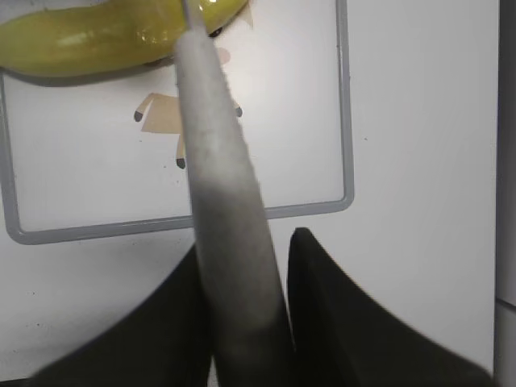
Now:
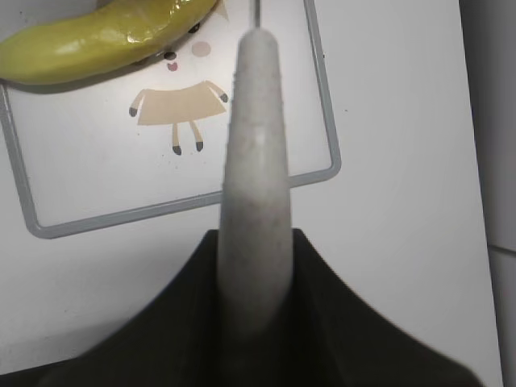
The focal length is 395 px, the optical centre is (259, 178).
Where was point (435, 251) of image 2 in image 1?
[445, 300]
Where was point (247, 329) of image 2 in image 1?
moved
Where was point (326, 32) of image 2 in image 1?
[356, 53]
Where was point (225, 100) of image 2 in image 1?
[239, 114]
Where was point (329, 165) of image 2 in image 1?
[340, 197]
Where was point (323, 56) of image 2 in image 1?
[349, 77]
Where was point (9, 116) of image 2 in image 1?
[1, 106]
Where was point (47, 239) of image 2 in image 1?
[28, 244]
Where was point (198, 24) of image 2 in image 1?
[220, 29]
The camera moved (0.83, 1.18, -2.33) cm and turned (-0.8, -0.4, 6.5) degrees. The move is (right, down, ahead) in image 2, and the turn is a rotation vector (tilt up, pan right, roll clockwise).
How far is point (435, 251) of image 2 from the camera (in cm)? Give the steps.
Match in image 1: (445, 300)
Lens distortion: small
Corrected for the turn = (445, 300) rotated by (0.8, 0.4, -6.5) degrees = (460, 272)
Shift in x = 460 - 435 = 25 px
Pixels from centre = 460 - 259 = 201 px
Depth = (focal length * move right - pixels from centre * move ahead) / shift = (395 * 0.83 - 201 * (-2.33)) / 25 = (327.85 - (-468.33)) / 25 = 796.18 / 25 = 31.8 cm
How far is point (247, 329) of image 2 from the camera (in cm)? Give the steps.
Match in image 1: it moved, so can't triangulate
Depth by eye: about 8.5 cm
